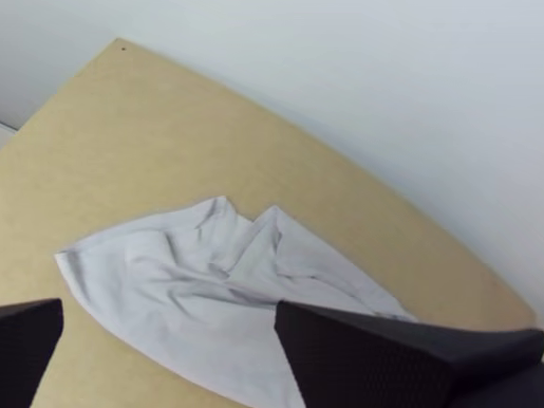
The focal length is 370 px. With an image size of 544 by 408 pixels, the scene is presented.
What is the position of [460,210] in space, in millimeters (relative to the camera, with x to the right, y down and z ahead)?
(405, 11, 700)

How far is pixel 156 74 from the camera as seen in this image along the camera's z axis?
503 millimetres

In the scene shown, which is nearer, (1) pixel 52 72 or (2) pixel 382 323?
(2) pixel 382 323

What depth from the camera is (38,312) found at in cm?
7.4

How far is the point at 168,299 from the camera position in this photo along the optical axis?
1.048 ft

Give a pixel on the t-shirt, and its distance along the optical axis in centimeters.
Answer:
(192, 295), 33.4 centimeters

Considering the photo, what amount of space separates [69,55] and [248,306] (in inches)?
21.18

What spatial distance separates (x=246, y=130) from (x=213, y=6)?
0.193 metres

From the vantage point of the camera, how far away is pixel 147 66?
0.504m

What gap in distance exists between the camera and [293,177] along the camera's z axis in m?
0.522

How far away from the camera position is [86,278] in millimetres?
290

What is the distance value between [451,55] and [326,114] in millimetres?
239

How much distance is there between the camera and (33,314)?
71 millimetres

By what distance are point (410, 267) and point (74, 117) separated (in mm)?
538

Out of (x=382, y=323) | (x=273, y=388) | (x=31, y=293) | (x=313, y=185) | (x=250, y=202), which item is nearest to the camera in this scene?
(x=382, y=323)

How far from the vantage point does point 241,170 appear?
475mm

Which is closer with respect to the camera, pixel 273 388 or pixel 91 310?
pixel 91 310

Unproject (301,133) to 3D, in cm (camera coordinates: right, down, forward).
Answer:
(5.1, -11.4, 59.3)
